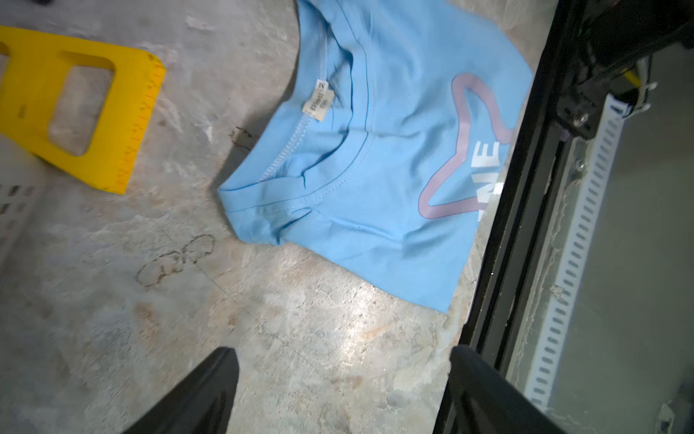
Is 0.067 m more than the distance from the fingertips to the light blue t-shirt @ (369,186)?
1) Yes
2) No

2)

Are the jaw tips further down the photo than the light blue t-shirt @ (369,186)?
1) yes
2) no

1)

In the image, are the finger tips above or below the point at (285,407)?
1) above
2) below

1)

